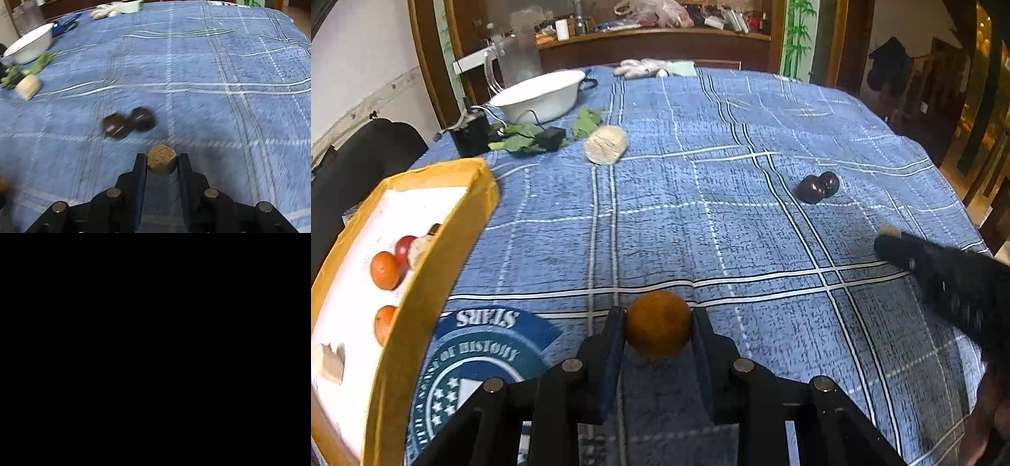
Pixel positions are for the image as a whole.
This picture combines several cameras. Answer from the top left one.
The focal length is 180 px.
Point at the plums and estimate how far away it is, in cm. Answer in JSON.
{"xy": [128, 123], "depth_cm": 16.4}
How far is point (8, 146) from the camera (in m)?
0.177
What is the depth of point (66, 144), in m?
0.172
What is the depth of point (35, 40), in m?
0.304
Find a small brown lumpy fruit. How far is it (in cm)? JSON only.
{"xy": [162, 163], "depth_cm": 11.3}
